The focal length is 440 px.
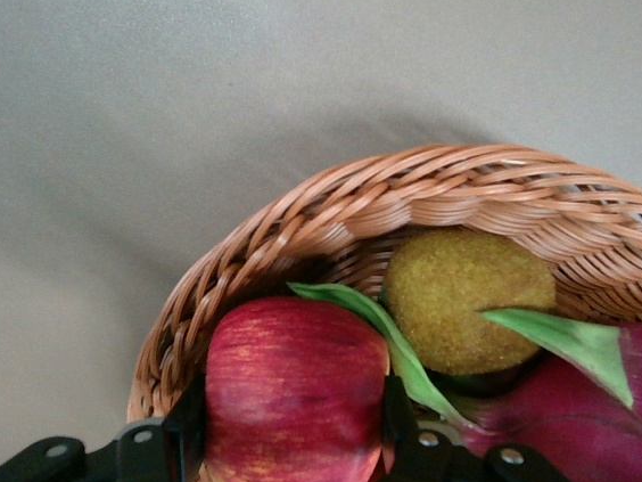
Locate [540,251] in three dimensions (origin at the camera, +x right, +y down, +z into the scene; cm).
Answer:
(8.8, 0.4, 17.6)

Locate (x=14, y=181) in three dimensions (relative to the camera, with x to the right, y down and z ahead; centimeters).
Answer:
(-14.5, -2.8, 20.9)

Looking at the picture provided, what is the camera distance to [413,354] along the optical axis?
160 mm

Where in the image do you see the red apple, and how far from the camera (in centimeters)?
[294,401], 12.8 centimeters

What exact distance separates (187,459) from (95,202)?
13.7cm

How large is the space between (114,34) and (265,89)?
0.229 feet

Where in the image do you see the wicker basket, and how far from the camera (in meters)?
(299, 212), 0.145 meters

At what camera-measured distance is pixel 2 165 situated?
0.21m

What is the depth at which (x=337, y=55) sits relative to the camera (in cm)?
19.5

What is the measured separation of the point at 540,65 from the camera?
0.637ft

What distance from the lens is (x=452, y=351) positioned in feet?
0.52

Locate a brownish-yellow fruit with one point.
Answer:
(464, 299)

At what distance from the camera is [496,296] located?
154 millimetres

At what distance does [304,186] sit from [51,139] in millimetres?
138

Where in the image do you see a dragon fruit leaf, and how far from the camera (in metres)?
(401, 351), 0.158 metres

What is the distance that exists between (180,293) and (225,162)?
78 millimetres

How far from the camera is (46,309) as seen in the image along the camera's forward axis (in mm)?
223

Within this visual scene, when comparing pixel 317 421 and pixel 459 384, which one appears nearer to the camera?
pixel 317 421

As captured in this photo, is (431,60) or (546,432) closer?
(546,432)

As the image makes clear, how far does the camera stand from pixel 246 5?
7.49 inches

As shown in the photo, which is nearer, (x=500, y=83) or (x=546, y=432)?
(x=546, y=432)
